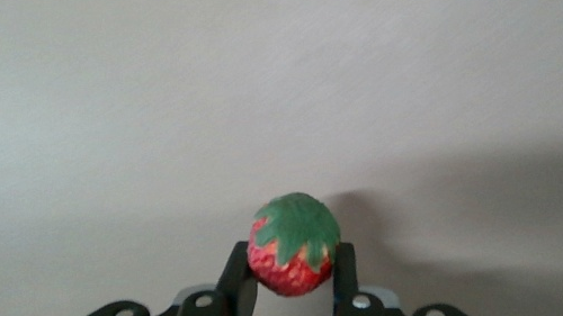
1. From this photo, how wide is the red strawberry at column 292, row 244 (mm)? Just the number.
28
